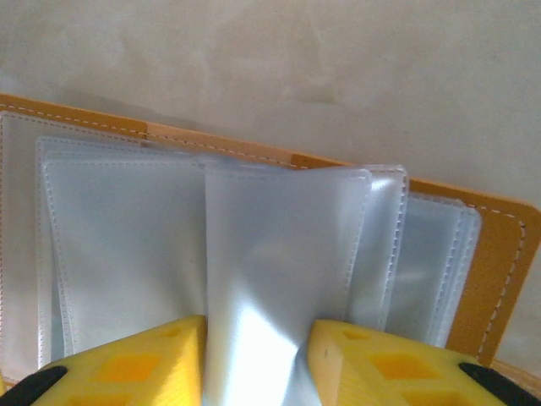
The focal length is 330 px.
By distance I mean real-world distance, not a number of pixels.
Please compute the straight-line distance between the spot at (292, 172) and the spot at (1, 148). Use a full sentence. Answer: The spot at (292, 172) and the spot at (1, 148) are 10.8 cm apart.
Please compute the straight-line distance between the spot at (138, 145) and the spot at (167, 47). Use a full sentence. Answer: The spot at (138, 145) and the spot at (167, 47) are 2.9 cm apart.
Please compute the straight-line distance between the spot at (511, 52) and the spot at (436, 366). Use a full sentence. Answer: The spot at (511, 52) and the spot at (436, 366) are 7.0 cm apart.
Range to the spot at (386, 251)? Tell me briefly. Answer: The depth of the spot at (386, 251) is 8.0 cm.
